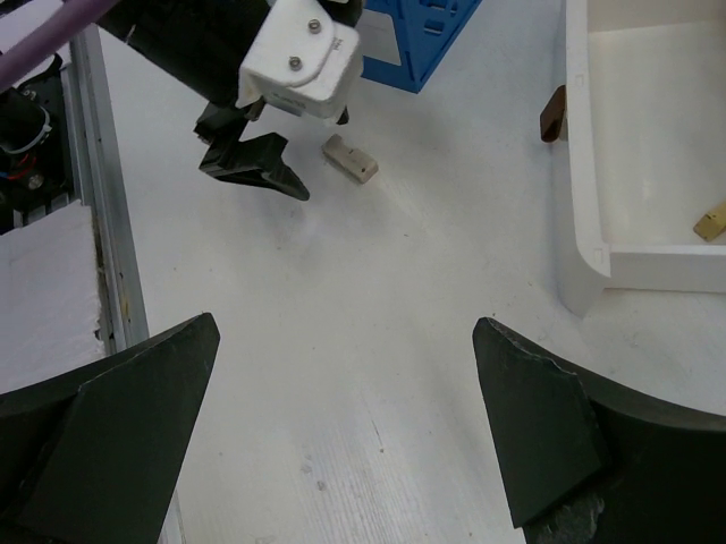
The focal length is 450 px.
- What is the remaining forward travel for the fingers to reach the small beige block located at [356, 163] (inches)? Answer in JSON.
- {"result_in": 9.3}
